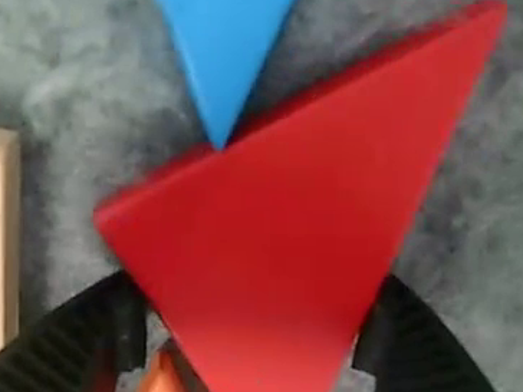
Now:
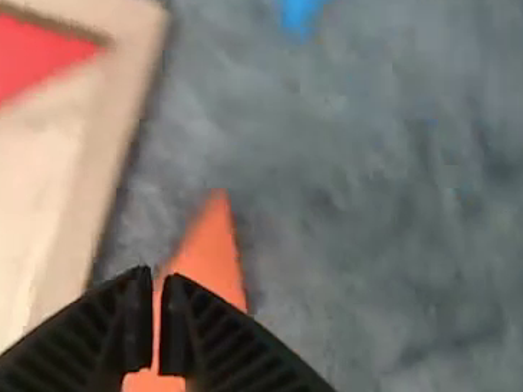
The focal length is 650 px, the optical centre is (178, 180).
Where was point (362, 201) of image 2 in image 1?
hidden
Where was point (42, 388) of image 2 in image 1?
on the gripper
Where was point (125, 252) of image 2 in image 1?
out of view
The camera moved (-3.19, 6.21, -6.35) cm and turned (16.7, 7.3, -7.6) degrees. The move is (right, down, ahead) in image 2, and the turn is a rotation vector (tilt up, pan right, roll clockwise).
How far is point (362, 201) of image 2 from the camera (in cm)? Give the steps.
Match in image 1: hidden, so can't triangulate
Depth by eye ≈ 17.6 cm
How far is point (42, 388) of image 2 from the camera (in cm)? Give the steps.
Match in image 1: it moves with the camera, so can't triangulate
Depth by eye ≈ 9.4 cm
